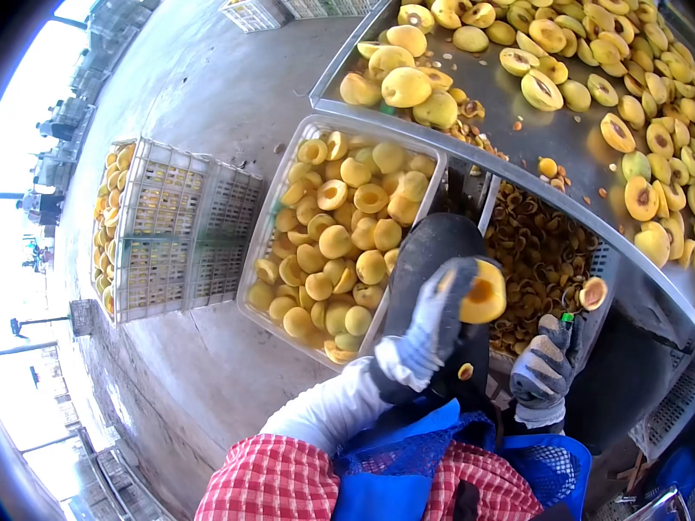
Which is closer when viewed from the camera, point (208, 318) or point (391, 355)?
point (391, 355)

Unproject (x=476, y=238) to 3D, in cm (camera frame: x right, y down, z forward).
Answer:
(19.7, -3.5, 37.5)

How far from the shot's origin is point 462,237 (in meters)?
0.364

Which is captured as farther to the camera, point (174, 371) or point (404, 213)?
point (174, 371)

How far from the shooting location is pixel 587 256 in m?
0.453

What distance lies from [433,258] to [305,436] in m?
0.286

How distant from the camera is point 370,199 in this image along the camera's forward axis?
542 millimetres

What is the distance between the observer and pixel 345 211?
23.43 inches

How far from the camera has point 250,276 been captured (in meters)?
0.644

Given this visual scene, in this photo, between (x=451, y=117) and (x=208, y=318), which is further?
(x=208, y=318)

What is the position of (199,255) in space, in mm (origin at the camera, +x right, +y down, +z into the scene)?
(-475, -20, 761)

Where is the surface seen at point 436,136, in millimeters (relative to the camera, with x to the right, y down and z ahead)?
(115, -166, 313)

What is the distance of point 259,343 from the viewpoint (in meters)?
0.983

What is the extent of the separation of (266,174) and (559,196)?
0.925 m

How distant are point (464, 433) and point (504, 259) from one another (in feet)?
1.341

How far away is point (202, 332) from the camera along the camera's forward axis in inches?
42.28

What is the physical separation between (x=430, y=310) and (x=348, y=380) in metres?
0.128

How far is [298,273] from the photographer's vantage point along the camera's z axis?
615 millimetres

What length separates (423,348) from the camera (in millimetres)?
262

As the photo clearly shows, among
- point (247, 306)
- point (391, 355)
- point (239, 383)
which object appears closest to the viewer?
point (391, 355)

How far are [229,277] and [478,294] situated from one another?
0.884 meters

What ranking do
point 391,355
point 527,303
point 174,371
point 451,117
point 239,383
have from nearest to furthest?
point 391,355
point 451,117
point 527,303
point 239,383
point 174,371

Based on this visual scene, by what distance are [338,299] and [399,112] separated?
0.404 meters
